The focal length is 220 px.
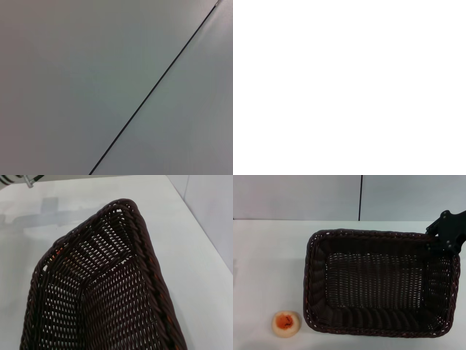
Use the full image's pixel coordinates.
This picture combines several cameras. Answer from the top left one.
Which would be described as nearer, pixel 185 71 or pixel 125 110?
pixel 125 110

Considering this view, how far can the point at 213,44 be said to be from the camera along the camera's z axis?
59.5 cm

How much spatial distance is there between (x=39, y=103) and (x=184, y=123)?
0.31m

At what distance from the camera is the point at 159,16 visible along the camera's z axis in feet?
1.91

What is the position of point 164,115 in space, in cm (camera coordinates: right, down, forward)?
(11.1, 6.1, 49.6)

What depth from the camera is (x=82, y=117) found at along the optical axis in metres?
0.45

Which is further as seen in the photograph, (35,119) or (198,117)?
(198,117)

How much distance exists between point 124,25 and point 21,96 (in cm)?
28.8

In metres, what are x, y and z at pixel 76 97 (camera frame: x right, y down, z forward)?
(-0.078, 0.018, 0.458)

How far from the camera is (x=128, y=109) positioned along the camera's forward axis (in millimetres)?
478

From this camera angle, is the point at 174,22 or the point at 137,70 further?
the point at 174,22

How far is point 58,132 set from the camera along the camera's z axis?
42.7 cm

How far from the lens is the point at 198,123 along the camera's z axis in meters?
0.51

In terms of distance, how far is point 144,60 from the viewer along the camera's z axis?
1.729 ft

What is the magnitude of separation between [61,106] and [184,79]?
0.30 meters

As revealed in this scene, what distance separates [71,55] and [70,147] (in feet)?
0.64

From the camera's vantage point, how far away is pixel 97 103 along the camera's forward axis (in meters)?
0.47
